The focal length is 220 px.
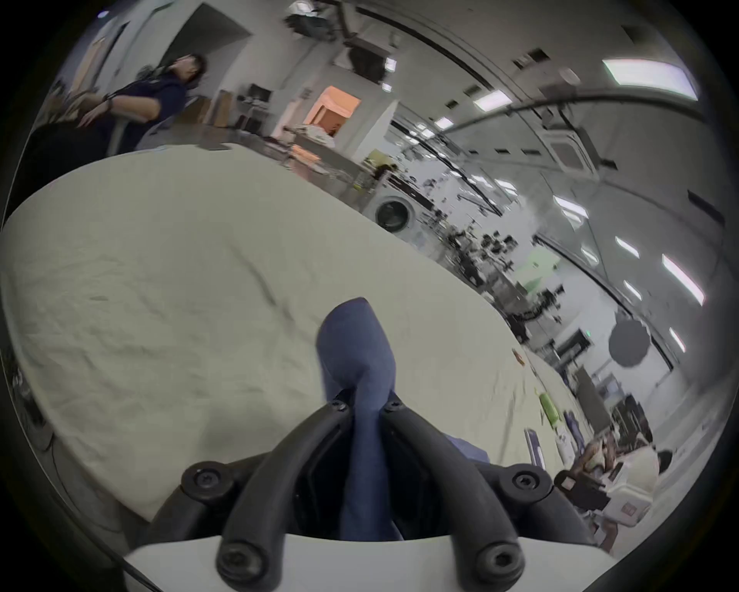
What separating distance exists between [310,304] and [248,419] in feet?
0.700

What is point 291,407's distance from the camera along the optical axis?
21.2cm

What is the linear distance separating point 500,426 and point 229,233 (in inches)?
28.35

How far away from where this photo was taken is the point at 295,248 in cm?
45.3

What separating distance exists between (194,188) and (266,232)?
0.804ft

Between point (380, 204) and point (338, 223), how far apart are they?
1525mm

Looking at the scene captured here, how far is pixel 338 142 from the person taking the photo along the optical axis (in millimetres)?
5550

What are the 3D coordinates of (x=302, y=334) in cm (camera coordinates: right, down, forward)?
(-9.7, 5.5, 30.1)

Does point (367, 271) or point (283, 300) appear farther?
point (367, 271)

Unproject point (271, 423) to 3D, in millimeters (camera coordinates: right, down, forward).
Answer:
(-102, 131, 185)

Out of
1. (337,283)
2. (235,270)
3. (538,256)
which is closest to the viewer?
(235,270)

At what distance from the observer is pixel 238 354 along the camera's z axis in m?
0.217

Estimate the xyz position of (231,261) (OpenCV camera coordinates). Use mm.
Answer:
(-227, -56, 307)

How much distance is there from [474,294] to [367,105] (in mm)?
6828

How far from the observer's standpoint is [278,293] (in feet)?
1.079

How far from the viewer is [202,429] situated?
5.36 inches

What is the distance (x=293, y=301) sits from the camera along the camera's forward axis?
1.100 ft

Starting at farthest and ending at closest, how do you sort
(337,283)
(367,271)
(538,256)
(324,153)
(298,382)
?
(538,256) → (324,153) → (367,271) → (337,283) → (298,382)

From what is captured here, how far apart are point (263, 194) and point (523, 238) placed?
27.092 feet

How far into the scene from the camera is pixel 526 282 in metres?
4.712

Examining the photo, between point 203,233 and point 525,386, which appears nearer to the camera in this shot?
point 203,233

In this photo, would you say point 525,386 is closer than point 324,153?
Yes

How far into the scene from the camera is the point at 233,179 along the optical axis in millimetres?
522
